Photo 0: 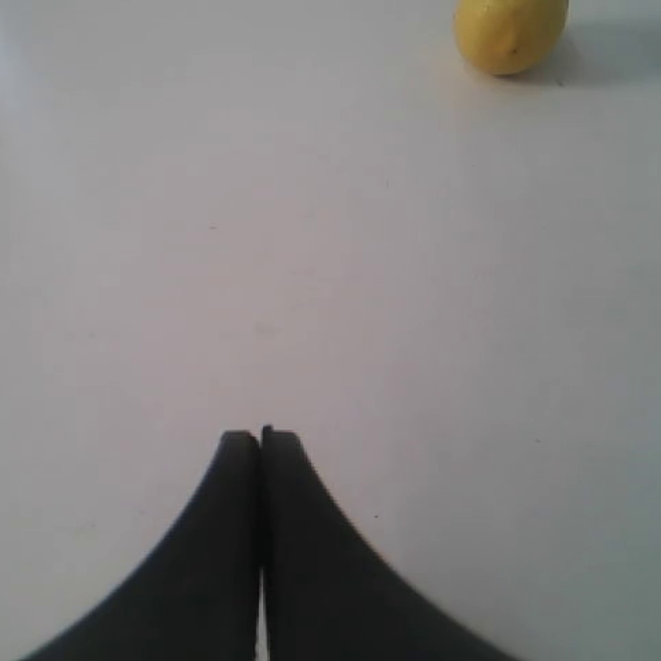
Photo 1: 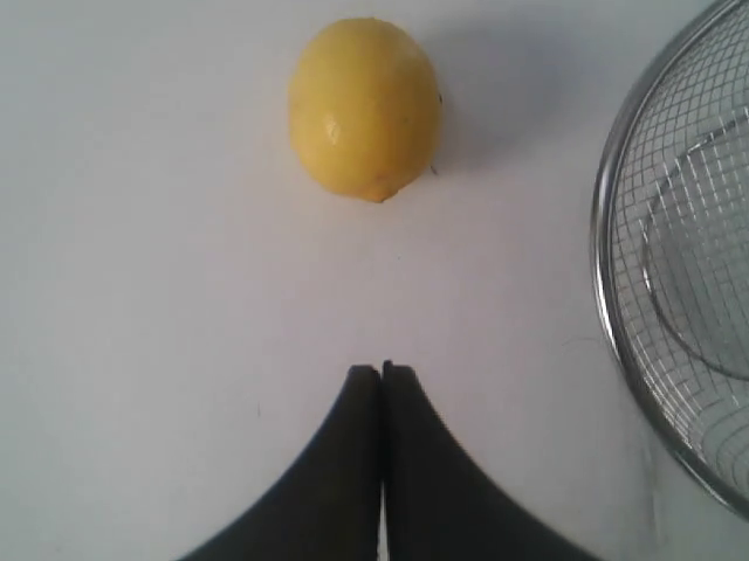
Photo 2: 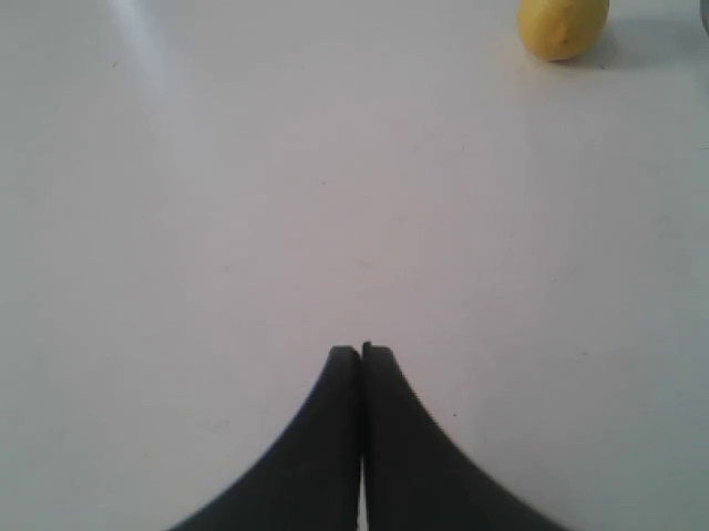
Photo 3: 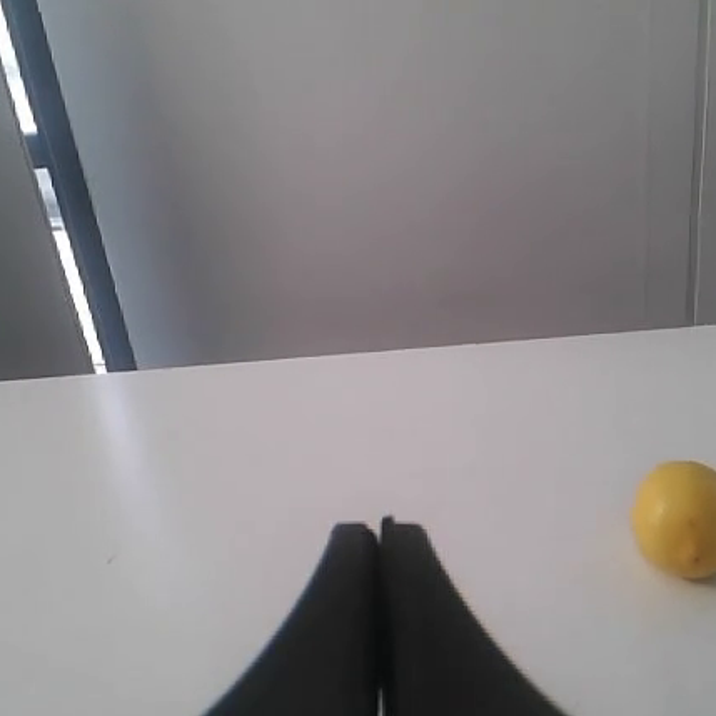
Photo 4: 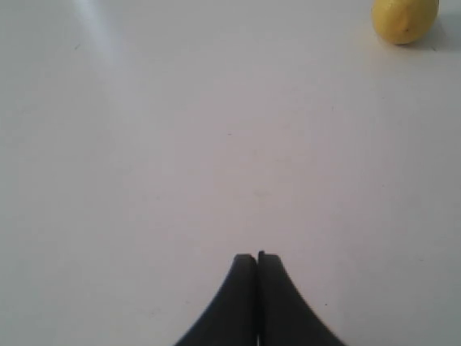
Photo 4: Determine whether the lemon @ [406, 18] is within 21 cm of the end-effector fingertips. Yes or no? no
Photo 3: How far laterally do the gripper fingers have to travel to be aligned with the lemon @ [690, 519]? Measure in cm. right 15.5 cm
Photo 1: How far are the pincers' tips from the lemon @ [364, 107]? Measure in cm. 11.1 cm
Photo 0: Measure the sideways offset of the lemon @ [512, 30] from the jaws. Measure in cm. right 12.9 cm
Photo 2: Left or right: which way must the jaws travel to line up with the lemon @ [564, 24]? right
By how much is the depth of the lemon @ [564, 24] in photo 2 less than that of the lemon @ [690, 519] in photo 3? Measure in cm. 6.1 cm
